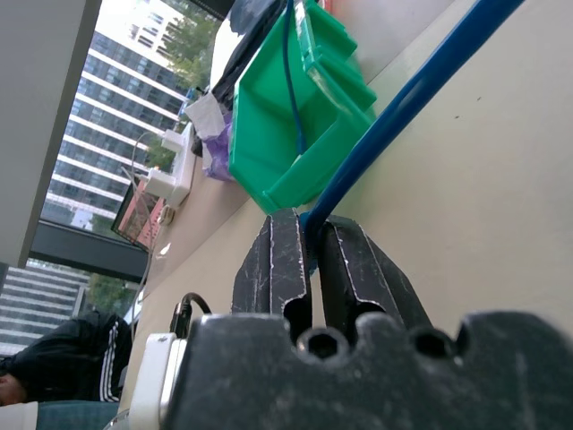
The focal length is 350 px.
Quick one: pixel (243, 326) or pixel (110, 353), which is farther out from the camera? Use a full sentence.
Seen from the camera, of pixel (110, 353) and pixel (243, 326) the further one is pixel (110, 353).
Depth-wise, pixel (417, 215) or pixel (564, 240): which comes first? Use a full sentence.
When pixel (417, 215) and pixel (564, 240) are compared by distance to the camera, the closer is pixel (564, 240).
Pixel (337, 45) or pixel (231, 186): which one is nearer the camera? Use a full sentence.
Between pixel (337, 45) and pixel (231, 186), the one closer to the camera is pixel (337, 45).
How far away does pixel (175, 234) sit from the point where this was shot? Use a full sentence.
From the lens, pixel (175, 234) is about 678 mm away.
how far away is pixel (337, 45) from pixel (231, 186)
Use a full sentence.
The 3D distance between pixel (231, 186) and pixel (337, 45) comes to 241 mm.
